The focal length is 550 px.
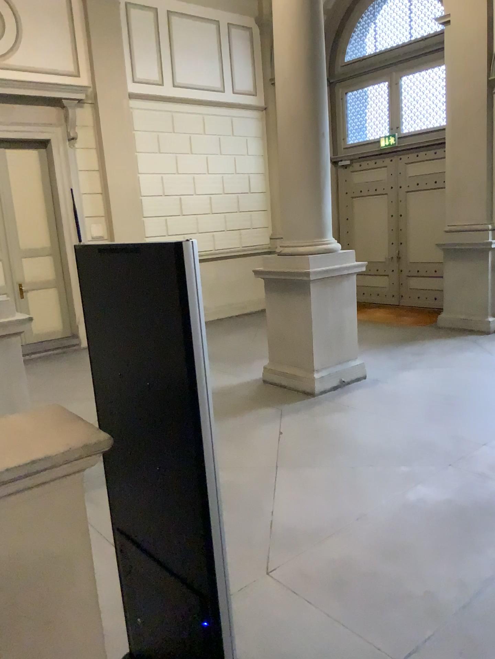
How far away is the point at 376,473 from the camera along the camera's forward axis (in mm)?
3910

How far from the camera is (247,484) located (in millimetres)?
3902

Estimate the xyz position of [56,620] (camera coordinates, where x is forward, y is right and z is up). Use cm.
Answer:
(158, -55, -84)

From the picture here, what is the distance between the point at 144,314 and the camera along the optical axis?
1715mm

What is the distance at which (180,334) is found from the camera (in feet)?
5.15

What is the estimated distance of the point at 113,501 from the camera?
2.17 m

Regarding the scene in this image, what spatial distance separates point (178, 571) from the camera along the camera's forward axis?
1.87 m

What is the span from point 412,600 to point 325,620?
45cm

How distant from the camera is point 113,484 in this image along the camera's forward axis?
2129 mm

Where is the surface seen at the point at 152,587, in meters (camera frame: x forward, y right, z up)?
(2.05, -0.36, -0.97)

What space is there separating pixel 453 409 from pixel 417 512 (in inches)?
71.1

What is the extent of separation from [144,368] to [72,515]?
0.49 metres

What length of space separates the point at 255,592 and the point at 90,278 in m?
1.82

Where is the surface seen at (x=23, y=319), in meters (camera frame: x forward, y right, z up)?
(3.89, -1.60, 0.06)

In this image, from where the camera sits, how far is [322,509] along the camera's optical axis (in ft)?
11.5

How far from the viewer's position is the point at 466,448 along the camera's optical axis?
4207 millimetres

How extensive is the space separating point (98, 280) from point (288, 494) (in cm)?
234
